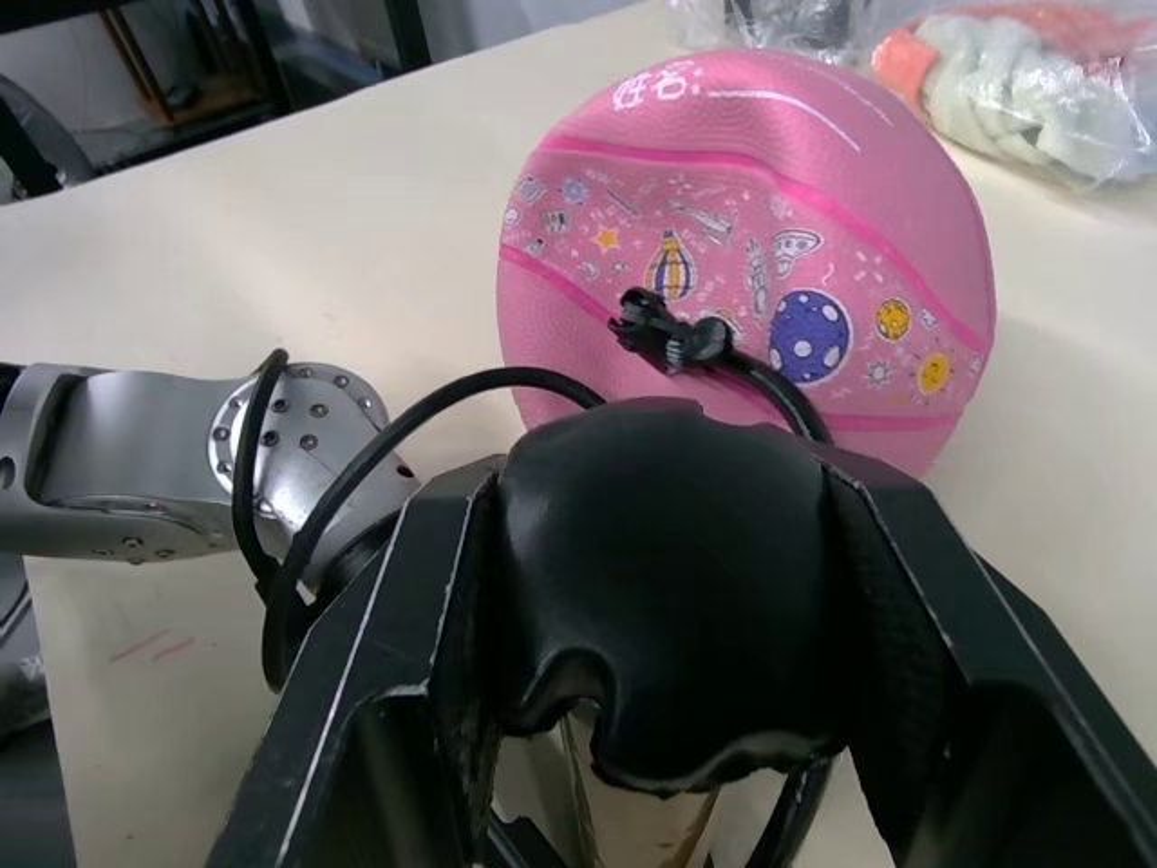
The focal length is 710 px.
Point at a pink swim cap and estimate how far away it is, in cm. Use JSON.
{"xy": [761, 188], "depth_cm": 22.0}
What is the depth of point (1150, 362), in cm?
34.2
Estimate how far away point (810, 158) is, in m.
0.205
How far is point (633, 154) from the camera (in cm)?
24.2
